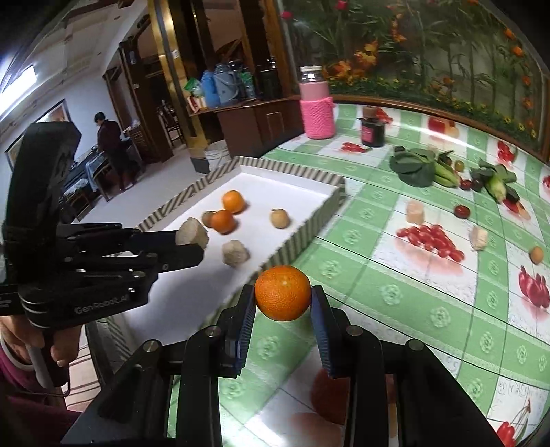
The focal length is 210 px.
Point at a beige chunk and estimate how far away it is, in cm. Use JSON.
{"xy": [234, 252], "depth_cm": 22.5}
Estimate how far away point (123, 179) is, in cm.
266.6
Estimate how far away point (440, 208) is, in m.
0.244
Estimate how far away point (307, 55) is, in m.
1.025
